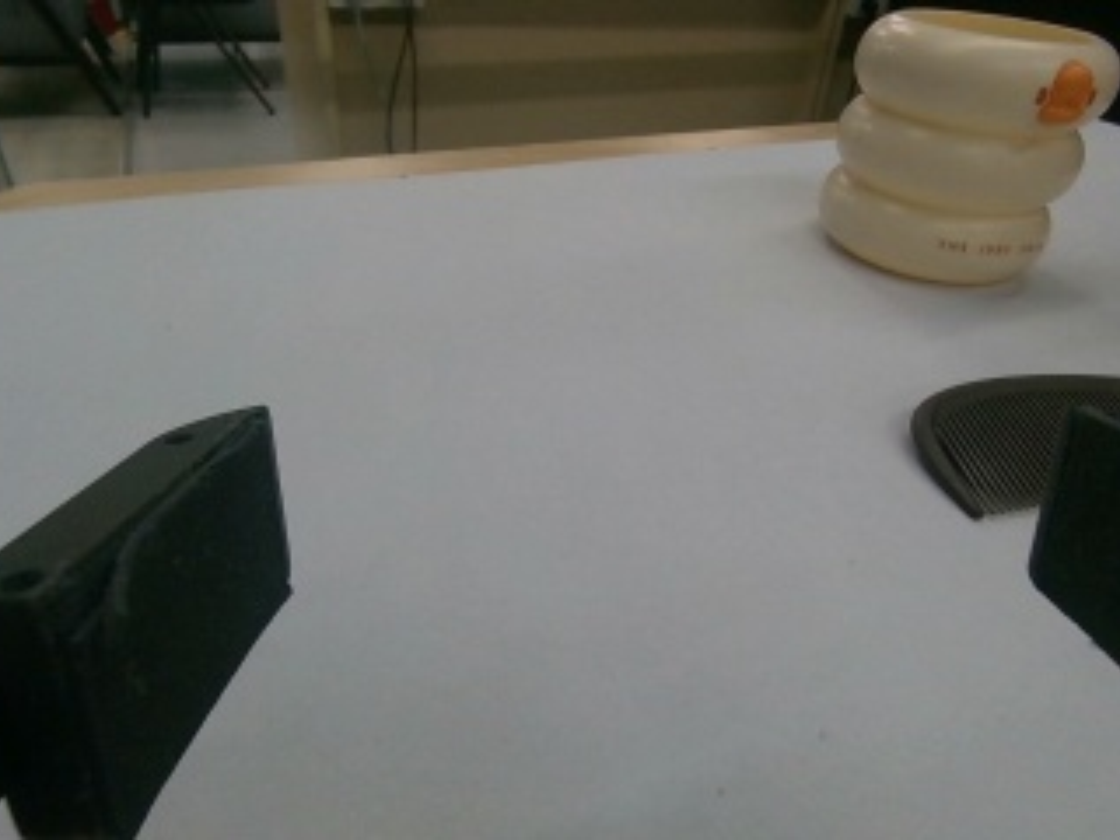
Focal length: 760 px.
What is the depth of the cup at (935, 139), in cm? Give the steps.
Physical size: about 9.9 cm
Endpoints: (840, 115), (1074, 174)
Size in pixels = sqrt((1074 - 840)^2 + (174 - 115)^2) = 241 px
Depth = focal length * physical size / size in pixels = 760 * 9.9 / 241 = 31.2 cm
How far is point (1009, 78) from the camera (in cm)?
28.4
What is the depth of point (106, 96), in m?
2.90
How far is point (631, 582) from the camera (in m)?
0.18
